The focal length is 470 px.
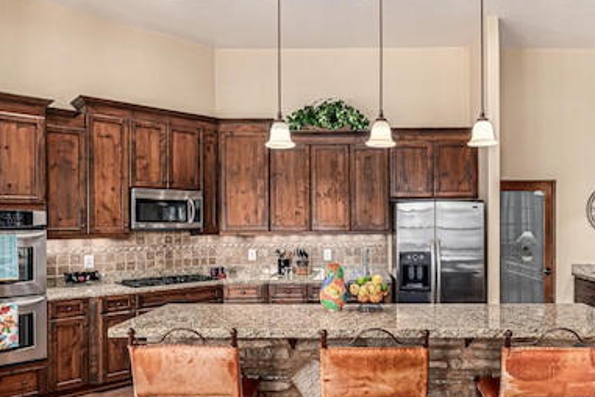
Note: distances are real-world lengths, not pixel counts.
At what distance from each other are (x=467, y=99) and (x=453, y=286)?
233 cm

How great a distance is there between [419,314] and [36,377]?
332 centimetres

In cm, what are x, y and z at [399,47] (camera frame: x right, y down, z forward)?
(125, -182, 565)

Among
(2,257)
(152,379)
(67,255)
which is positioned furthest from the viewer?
(67,255)

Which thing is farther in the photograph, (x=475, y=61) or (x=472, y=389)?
(x=475, y=61)

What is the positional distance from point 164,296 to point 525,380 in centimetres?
360

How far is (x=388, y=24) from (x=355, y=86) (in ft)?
3.07

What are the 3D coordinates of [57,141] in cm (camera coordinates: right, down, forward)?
(-213, -50, 458)

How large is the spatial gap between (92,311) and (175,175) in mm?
1569

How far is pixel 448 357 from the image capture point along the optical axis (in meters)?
2.37

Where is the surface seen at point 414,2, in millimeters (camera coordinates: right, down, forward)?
(1116, -1828, 4373)

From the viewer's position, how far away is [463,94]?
18.1ft

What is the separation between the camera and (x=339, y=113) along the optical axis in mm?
5286

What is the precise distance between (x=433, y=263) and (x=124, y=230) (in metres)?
3.10

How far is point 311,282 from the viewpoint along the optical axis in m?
4.95

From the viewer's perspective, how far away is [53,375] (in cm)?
415

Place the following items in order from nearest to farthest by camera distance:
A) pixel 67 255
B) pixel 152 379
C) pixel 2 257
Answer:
pixel 152 379 < pixel 2 257 < pixel 67 255

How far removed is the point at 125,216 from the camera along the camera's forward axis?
15.9 feet

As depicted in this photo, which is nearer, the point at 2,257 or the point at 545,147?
the point at 2,257

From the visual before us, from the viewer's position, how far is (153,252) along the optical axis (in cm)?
530

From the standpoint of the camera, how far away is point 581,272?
5.03 meters

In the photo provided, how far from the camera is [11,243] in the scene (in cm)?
397
